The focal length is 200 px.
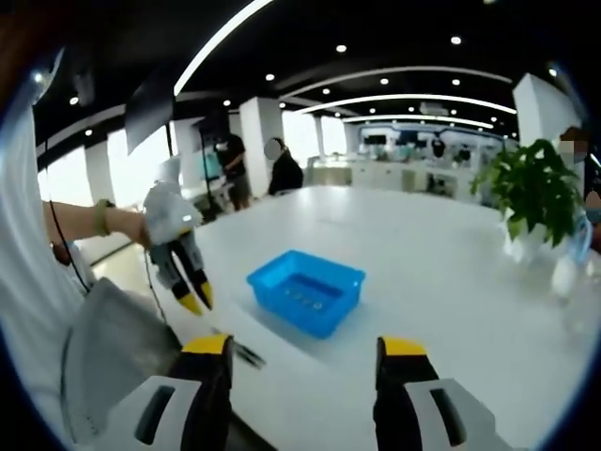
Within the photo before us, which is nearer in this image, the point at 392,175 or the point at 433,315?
the point at 433,315

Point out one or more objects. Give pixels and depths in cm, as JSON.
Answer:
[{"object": "tweezers", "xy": [247, 353], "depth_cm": 24.2}, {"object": "container", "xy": [305, 288], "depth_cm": 36.5}]

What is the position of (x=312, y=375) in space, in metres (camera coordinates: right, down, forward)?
(0.012, 0.168, 0.207)

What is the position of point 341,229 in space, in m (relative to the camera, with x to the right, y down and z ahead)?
(0.119, -0.032, 0.604)

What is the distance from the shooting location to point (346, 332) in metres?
0.27

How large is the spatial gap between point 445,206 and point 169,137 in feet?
4.54

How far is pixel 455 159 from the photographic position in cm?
320.2

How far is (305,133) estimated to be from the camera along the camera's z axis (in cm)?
452.6

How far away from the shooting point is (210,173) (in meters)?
1.78

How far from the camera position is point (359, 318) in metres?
0.28

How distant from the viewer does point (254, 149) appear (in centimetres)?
359.6

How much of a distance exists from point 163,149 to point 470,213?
4.24m

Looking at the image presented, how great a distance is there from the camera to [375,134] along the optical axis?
4333mm

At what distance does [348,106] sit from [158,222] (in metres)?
5.57

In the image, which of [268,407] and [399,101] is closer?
[268,407]

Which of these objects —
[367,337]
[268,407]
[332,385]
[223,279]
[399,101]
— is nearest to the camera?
[268,407]

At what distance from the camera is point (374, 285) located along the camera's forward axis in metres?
0.35

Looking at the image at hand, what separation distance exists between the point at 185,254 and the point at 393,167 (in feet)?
8.90
